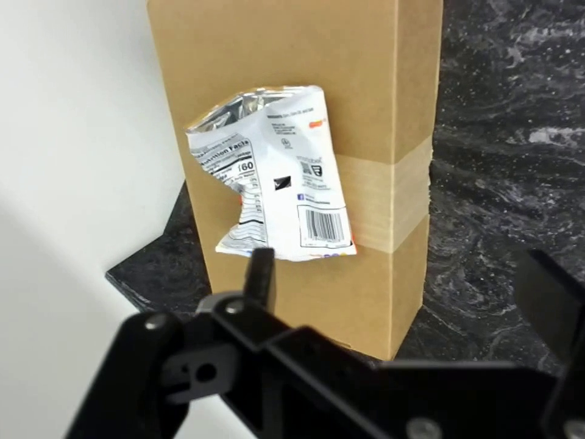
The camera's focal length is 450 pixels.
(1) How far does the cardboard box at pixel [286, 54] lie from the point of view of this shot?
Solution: 31.6cm
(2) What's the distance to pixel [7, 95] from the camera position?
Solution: 69.5cm
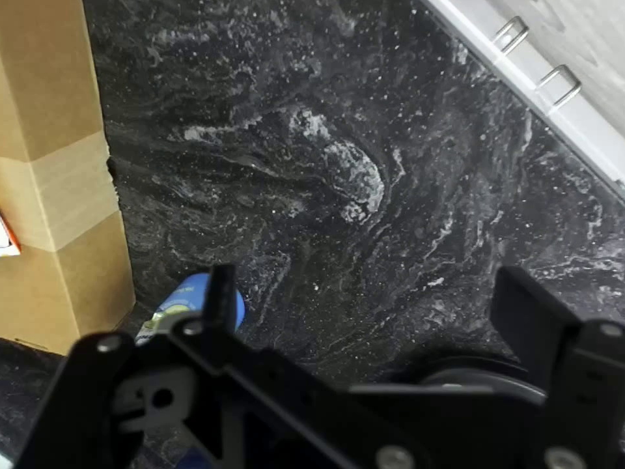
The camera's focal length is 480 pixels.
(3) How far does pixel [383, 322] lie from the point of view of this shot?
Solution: 41.1cm
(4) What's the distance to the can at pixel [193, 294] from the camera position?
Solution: 41.2cm
